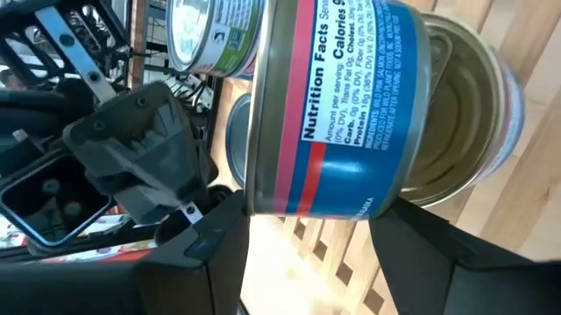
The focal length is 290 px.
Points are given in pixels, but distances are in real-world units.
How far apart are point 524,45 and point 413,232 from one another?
0.369 feet

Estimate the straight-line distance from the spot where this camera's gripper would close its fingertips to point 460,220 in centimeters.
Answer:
9.7

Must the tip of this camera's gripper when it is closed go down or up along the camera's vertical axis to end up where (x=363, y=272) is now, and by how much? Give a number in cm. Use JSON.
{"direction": "down", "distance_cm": 6.3}

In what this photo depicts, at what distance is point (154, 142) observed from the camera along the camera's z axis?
15.3cm

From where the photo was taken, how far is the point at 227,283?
0.074m

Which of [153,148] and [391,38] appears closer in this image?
[391,38]

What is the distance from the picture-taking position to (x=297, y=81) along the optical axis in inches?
2.94

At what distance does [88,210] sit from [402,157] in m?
0.189

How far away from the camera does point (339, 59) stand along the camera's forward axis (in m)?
0.074

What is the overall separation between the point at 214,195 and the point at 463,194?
15.6cm

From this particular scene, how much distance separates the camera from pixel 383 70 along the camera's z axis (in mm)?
76

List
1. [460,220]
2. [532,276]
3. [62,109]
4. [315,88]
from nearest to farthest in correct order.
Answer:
[532,276], [315,88], [460,220], [62,109]

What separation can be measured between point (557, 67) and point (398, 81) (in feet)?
0.302

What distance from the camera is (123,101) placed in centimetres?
15.6

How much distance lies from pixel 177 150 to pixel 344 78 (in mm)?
102

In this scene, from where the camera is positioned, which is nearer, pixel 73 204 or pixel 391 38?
pixel 391 38

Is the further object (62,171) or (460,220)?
(62,171)

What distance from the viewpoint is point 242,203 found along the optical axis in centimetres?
9.0

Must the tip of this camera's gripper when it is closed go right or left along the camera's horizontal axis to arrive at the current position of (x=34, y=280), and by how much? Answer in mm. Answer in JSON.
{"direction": "left", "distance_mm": 41}

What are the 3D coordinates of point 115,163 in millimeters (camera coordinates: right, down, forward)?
(-89, 4, 156)

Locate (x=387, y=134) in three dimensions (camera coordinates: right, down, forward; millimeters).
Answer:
(30, -6, 78)

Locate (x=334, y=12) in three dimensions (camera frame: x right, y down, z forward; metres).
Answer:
(0.015, -0.039, 0.076)

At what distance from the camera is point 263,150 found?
3.16 inches

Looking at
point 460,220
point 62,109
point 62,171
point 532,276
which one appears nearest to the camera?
point 532,276

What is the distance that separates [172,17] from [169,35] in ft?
0.043

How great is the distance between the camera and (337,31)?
75 millimetres

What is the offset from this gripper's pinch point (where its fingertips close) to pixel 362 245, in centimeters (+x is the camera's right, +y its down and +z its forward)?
(5.0, 4.5, 9.3)
